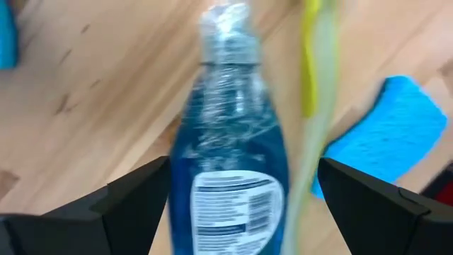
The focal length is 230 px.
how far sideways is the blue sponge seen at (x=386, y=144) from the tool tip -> Right by 107 millimeters
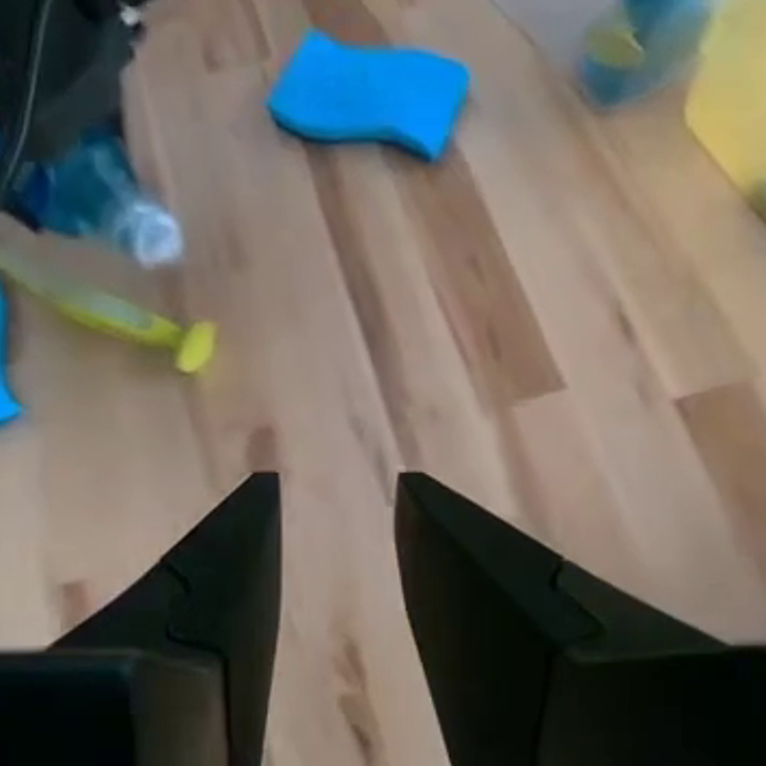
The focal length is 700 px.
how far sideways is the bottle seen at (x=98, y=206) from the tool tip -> Left by 104 millimeters
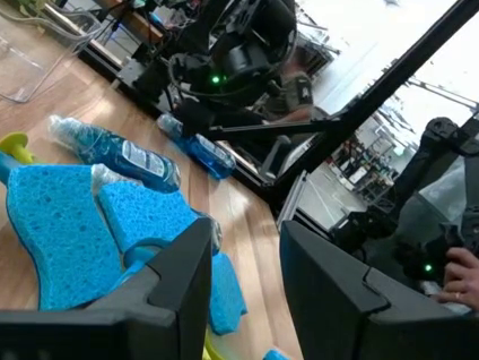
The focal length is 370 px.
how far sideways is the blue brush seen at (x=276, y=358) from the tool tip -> Right by 48 millimeters
